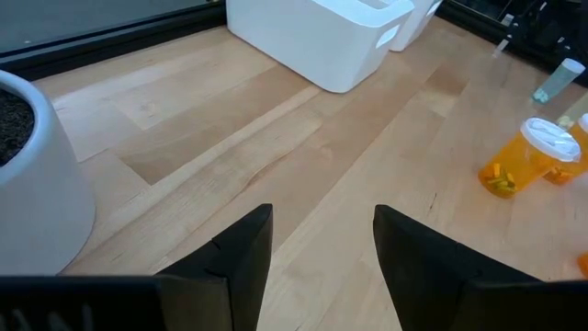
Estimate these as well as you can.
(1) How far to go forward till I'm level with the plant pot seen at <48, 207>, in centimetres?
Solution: about 1.9 centimetres
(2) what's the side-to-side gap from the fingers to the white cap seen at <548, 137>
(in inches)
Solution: 7.7 inches to the right
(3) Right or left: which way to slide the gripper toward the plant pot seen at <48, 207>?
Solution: left
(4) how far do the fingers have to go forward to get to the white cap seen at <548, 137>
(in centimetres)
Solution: about 13.9 centimetres
